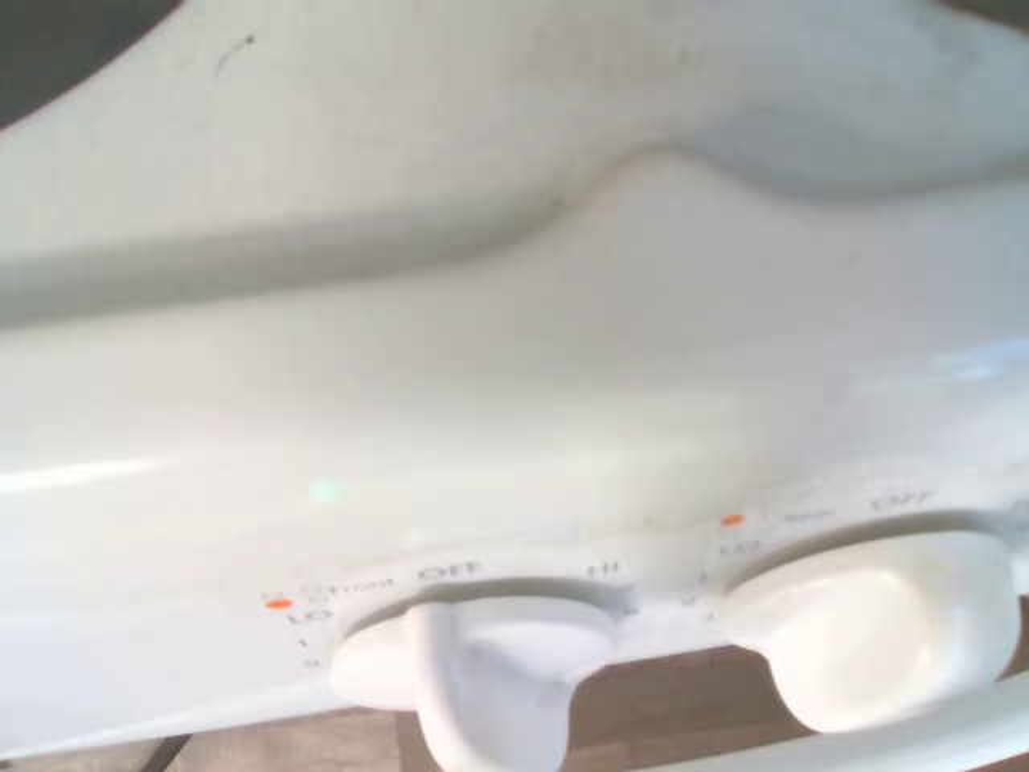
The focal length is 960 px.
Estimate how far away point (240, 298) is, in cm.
11.4
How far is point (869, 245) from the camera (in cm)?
11.6
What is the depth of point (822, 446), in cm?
12.8
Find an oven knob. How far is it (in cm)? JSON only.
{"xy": [491, 668], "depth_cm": 15.4}
